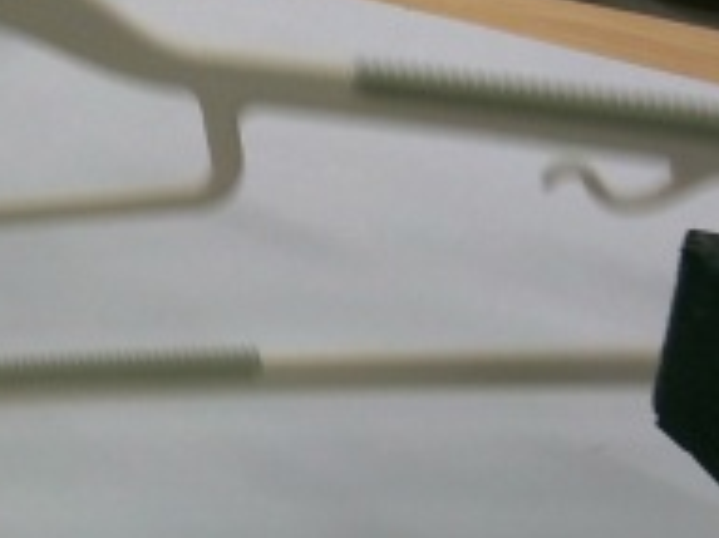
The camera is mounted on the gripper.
The distance between the lens and the surface at [141, 393] is 25.7 centimetres.
Relative to the camera, the surface at [431, 415] sits at a depth of 25.6 centimetres.
The 3D distance between the surface at [415, 242] and the surface at [141, 393] comes to 11.7 centimetres.
Looking through the camera, the surface at [103, 521] is about 22.4 centimetres away.
The distance separating the surface at [431, 415] and the surface at [713, 212] is roughly 14.7 centimetres.
Relative to the camera, the surface at [385, 257] sits at a depth of 30.7 centimetres.
The distance separating the surface at [287, 329] and the surface at [385, 257] is roughly 5.0 centimetres.
